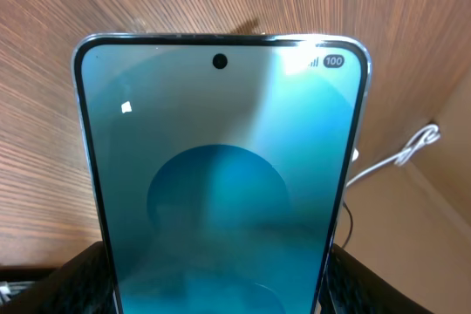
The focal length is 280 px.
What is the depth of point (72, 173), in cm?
27.1
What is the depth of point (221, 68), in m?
0.07
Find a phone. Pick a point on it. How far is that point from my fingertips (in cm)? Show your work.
Where the fingertips would meet: at (214, 257), depth ≈ 9.5 cm
Phone: at (221, 113), depth ≈ 7.0 cm
Ahead = object depth - fingertip depth = 7.0 - 9.5 = -2.5 cm
Right of the fingertips ≈ 0.2 cm
Down from the fingertips ≈ -4.5 cm
Distance = √(ahead² + right² + down²) = √((-2.5)² + 0.2² + (-4.5)²) = 5.2 cm
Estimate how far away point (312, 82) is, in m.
0.07
